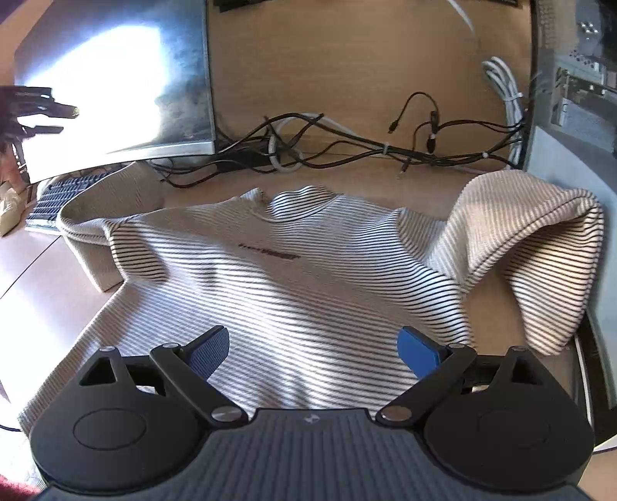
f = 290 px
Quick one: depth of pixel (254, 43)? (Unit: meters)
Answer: 0.370
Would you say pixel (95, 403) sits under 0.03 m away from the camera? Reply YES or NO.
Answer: NO
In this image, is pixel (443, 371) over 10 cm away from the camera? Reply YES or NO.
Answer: NO
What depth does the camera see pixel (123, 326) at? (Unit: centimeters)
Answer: 20.1
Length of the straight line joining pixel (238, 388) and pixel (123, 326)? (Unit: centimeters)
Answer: 12.4
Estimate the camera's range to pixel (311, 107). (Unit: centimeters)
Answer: 41.9
